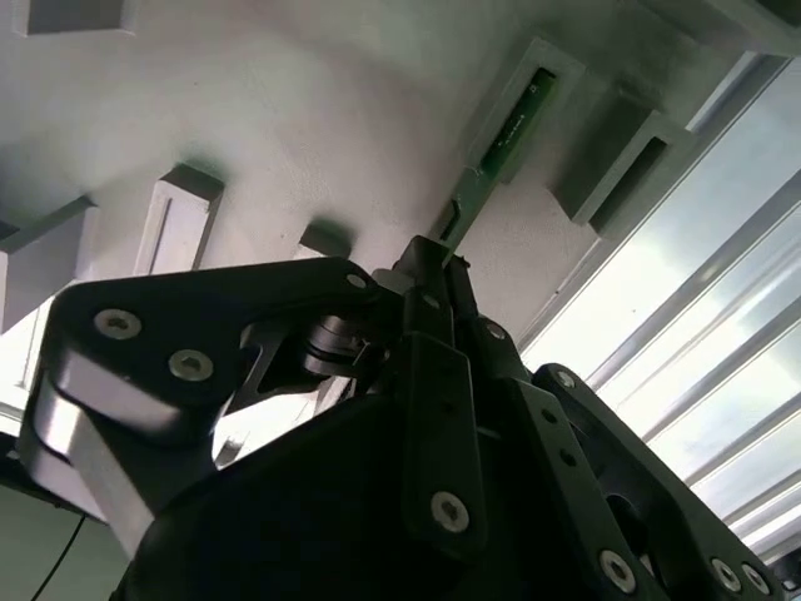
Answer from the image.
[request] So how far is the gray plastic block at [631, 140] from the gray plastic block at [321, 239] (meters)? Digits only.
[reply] 0.10
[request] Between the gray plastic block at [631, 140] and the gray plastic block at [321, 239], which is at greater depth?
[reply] gray plastic block at [321, 239]
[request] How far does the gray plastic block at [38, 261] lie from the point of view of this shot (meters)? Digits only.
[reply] 0.15
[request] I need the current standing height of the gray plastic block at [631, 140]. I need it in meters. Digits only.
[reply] 0.02
